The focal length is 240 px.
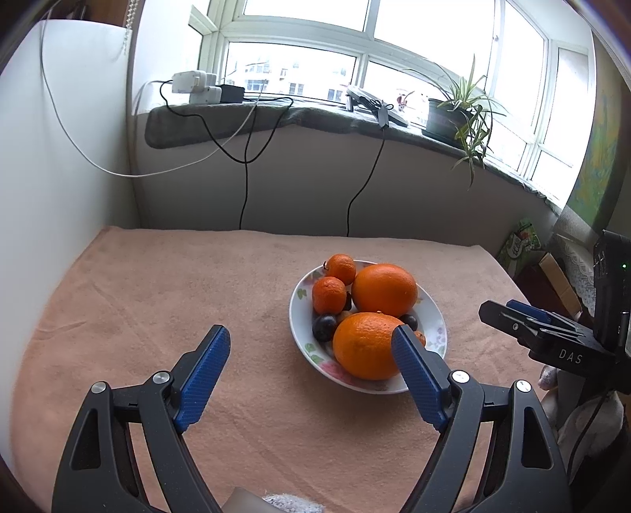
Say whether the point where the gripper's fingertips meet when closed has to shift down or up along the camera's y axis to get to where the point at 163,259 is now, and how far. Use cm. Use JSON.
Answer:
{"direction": "up", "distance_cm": 3.9}

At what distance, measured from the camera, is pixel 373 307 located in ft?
0.809

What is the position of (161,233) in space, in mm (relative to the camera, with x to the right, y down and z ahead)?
(-244, -48, 341)

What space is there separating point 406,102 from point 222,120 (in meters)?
1.055

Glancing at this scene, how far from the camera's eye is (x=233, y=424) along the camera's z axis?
0.162 metres

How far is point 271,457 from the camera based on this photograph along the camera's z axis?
0.476 ft

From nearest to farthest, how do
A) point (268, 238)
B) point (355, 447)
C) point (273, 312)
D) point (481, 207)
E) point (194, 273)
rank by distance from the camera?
point (355, 447) → point (273, 312) → point (194, 273) → point (268, 238) → point (481, 207)

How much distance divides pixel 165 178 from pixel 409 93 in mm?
1232

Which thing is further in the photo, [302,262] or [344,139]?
[344,139]

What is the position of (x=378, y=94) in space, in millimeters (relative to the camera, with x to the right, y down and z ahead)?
(351, -879, 1011)

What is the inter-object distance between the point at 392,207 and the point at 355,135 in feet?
0.646

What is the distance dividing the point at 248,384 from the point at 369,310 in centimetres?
14.4

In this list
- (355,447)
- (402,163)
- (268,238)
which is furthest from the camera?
(402,163)

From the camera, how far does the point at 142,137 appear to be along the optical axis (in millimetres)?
360

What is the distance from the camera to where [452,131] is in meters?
0.481

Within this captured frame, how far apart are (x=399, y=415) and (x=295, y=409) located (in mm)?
97

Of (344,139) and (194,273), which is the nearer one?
(194,273)

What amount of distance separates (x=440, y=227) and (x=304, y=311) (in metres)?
0.543

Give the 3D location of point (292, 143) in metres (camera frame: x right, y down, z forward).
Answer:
(-0.034, -0.227, 0.424)

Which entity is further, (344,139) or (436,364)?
(344,139)

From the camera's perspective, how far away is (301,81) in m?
0.961

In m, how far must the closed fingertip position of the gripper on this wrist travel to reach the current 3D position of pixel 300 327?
0.100

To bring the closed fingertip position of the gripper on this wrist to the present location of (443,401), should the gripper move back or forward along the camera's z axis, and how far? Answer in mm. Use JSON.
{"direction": "back", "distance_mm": 68}

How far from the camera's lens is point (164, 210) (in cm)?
46.8

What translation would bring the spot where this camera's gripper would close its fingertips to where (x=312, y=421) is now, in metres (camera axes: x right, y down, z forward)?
(0.002, 0.101, 0.045)

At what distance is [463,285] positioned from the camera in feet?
1.179

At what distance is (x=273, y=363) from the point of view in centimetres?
21.9
